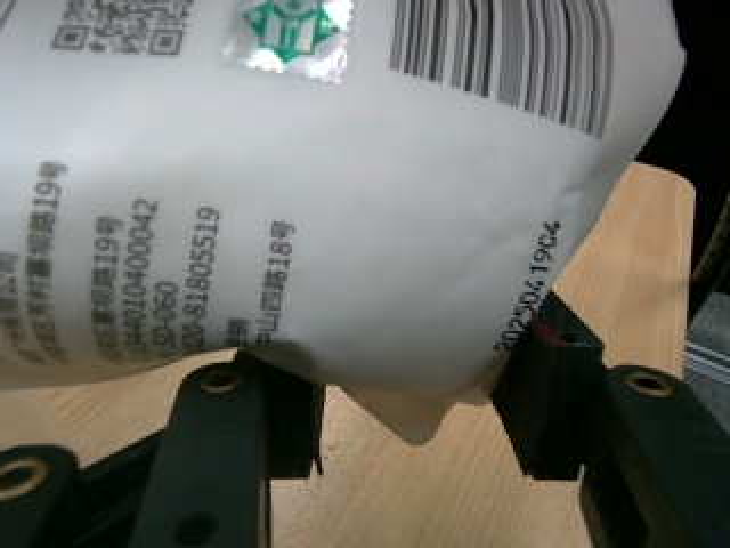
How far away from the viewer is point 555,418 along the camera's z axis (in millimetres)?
73

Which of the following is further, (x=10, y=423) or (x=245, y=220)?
(x=10, y=423)

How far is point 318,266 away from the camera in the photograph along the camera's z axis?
0.06 meters

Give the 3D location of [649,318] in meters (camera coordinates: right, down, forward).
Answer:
(0.136, 0.021, 0.239)

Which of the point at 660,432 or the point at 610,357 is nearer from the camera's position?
the point at 660,432

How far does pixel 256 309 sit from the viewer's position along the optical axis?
0.07 m

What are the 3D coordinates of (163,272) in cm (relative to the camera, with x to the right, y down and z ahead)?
(-2.5, 0.0, 6.0)

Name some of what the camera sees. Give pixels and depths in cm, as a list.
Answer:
- worktop [637, 250]: 28.5 cm
- pouch [249, 195]: 5.9 cm

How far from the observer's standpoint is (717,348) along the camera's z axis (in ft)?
3.63

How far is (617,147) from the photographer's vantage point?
70mm

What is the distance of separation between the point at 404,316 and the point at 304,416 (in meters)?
0.02

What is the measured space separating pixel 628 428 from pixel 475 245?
0.03 metres

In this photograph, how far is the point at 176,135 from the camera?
5.7 cm

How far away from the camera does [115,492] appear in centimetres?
6.4

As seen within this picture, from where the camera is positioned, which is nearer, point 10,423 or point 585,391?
point 585,391

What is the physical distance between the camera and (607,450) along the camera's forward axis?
2.77 inches

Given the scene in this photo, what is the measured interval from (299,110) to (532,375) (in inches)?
2.01

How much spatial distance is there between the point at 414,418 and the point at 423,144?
0.06 meters
